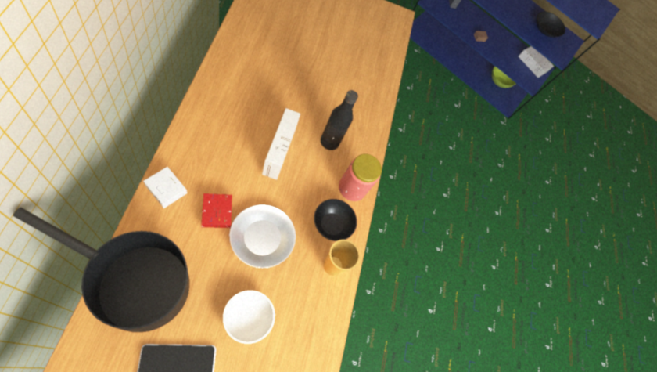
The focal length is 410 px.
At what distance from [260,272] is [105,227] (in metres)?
0.63

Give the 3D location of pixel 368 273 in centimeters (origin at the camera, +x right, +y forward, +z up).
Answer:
(18.8, 193.1, -40.9)

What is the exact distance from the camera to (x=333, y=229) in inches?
43.71

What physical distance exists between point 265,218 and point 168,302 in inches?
11.90

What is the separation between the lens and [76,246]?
0.84 m

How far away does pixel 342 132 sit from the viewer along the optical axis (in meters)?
1.13

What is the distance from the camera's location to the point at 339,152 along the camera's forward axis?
1.22 m

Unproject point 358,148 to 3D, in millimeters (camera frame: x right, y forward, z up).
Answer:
(90, 1238, 113)

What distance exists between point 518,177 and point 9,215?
2330 mm

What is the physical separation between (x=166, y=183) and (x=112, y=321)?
0.33 metres

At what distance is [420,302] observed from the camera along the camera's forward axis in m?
1.93

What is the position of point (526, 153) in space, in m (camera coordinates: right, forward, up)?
(1.183, 2.465, 0.191)

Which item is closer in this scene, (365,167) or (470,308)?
(365,167)

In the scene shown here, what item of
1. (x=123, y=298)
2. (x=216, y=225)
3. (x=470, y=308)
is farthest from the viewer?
(x=470, y=308)

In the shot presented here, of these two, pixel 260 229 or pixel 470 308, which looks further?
pixel 470 308

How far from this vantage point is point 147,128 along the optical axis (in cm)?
140.2

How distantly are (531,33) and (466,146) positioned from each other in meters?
0.68

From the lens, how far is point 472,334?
1933 mm

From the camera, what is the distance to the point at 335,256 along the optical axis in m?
1.08

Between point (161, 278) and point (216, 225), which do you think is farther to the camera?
point (216, 225)

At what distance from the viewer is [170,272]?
970 millimetres

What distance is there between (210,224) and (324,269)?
0.31 meters

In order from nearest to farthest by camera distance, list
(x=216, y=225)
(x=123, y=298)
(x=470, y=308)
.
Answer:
(x=123, y=298) → (x=216, y=225) → (x=470, y=308)
